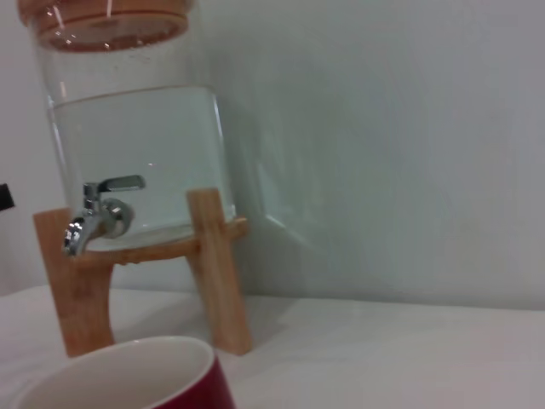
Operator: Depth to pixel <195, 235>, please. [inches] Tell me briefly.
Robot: The camera is separated from pixel <195, 235> by 17.2 in.
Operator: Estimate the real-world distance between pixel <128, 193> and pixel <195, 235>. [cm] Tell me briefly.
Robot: The distance from pixel <128, 193> to pixel <195, 235> is 6.5 cm.
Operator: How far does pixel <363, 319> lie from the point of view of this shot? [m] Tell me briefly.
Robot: The camera is separated from pixel <363, 319> by 0.474 m.
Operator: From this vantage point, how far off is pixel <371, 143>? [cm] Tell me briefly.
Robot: Pixel <371, 143> sits 47.9 cm from the camera.
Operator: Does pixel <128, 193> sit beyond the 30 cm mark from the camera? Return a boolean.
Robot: True
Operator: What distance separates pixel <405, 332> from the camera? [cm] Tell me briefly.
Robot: From the lens, pixel <405, 332> is about 42.8 cm away.
